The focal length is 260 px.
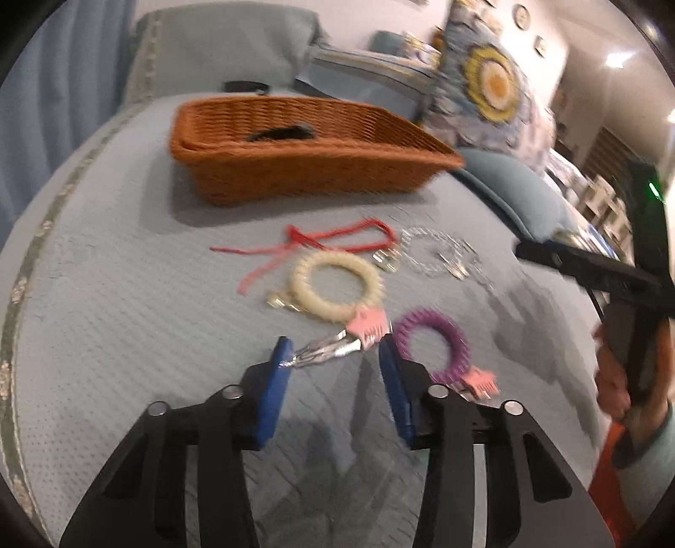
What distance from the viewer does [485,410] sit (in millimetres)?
69

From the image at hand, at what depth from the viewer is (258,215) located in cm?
19.2

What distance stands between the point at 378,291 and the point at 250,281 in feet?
0.255

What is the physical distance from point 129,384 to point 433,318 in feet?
0.586

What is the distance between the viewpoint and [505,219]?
370 mm

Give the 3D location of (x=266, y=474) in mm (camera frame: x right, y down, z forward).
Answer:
(-30, 83, 84)

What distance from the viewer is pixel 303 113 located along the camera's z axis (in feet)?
0.947

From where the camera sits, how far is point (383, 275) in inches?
6.94

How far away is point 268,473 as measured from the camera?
0.084m

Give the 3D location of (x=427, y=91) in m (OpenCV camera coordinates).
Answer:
(0.189, -0.391, 0.413)

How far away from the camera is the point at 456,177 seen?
0.437 m

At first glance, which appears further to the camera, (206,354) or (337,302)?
(337,302)

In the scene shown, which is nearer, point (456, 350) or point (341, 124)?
point (456, 350)

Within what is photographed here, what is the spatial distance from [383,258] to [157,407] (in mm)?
167

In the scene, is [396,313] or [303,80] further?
[303,80]

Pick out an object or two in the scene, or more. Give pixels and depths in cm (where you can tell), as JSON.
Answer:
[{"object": "cream coil bracelet", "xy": [338, 282]}, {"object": "silver tassel", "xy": [328, 353], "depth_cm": 12.9}, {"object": "bed", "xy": [125, 315], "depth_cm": 11.1}]

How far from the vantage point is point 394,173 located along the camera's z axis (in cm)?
23.0

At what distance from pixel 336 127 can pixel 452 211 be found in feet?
0.642
